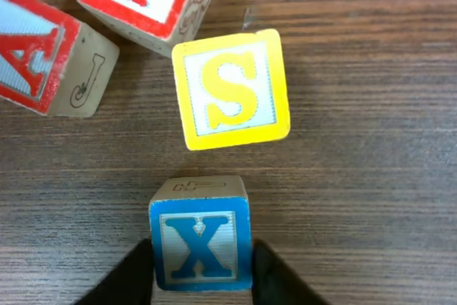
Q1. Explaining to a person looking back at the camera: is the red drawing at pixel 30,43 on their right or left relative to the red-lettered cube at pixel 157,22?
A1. right

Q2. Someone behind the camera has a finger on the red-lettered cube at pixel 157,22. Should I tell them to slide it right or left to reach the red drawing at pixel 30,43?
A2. left

